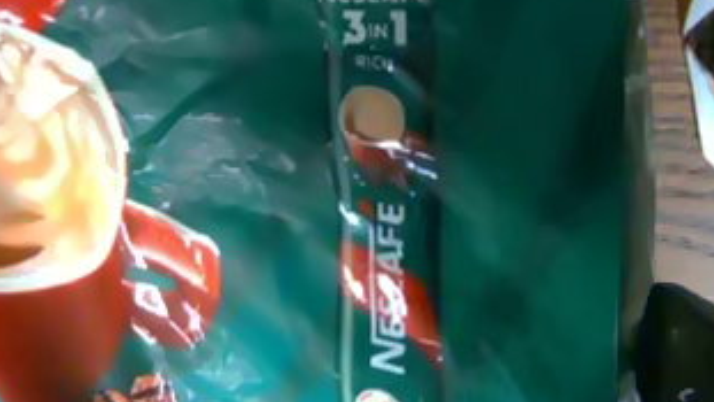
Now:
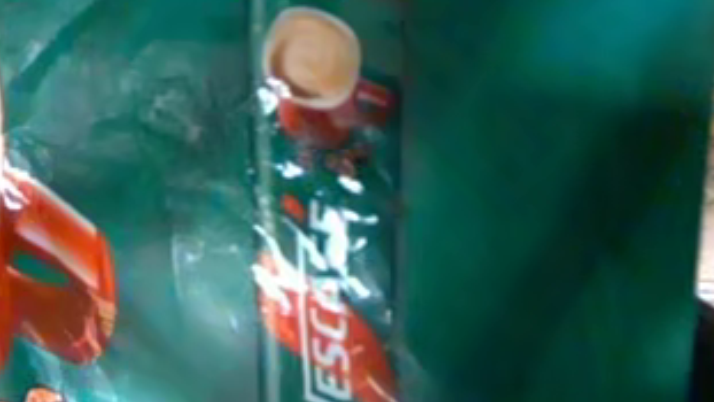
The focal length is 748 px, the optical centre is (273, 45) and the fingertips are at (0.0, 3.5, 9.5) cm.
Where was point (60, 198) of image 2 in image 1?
[174, 219]
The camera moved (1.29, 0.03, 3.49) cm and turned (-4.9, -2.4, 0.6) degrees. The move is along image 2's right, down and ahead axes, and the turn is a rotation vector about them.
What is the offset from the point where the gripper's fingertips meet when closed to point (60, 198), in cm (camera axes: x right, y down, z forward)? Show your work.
Match in image 1: (174, 219)
Lens distortion: small
Corrected for the turn = (174, 219) rotated by (4.9, 2.4, -0.6) degrees = (209, 153)
Parallax in x = 209 - 60 = 149 px
Pixels from centre = 209 - 273 = -64 px
Depth = (focal length * move right - pixels from centre * move ahead) / parallax = (748 * 1.29 - (-64) * 3.49) / 149 = (964.92 - (-223.36)) / 149 = 1188.28 / 149 = 8.0 cm
Right of the camera = (x - centre x) * depth / focal length = (60 - 273) * 8.0 / 748 = -2.3 cm
Down from the camera = (y - centre y) * depth / focal length = (198 - 45) * 8.0 / 748 = 1.6 cm
From the fingertips = (right, down, depth) - fingertips = (-2.3, 1.6, 8.0) - (0.0, 3.5, 9.5) = (-2.3, -1.9, -1.5) cm
Would closing now pinch that exact spot? no
